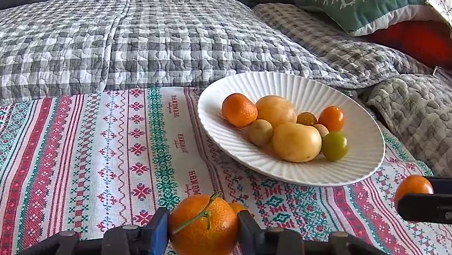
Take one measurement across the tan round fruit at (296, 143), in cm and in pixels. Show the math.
Physical size ~ 3.7 cm
Edges: (293, 162), (300, 124)
Size in pixels = sqrt((300 - 293)**2 + (162 - 124)**2) = 39 px
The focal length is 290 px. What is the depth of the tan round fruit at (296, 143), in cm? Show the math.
Distance from the camera = focal length * physical size / size in pixels = 290 * 3.7 / 39 = 27.5 cm
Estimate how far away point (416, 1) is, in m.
0.424
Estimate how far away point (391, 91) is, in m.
0.384
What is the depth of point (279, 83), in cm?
38.0
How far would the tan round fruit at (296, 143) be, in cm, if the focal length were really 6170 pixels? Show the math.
Distance from the camera = focal length * physical size / size in pixels = 6170 * 3.7 / 39 = 585.4 cm
